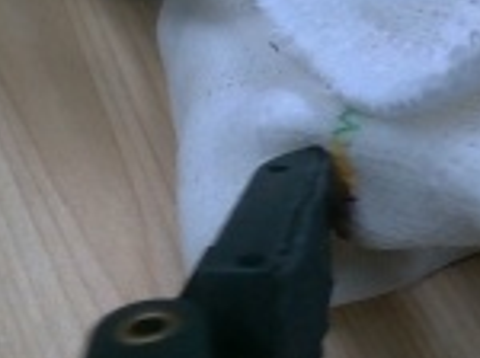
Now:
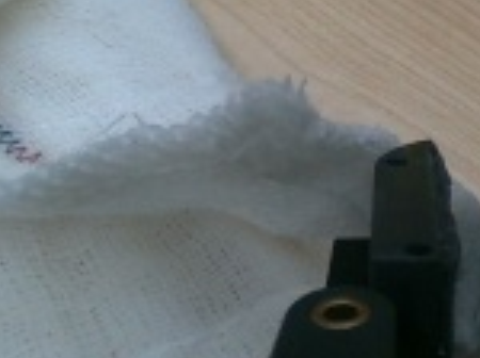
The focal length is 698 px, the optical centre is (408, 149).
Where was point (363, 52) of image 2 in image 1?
out of view
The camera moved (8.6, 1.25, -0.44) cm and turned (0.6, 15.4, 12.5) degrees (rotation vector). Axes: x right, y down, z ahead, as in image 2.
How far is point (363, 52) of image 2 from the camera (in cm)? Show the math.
Same point in image 1: out of view, so can't triangulate
Depth by eye ≈ 16.8 cm
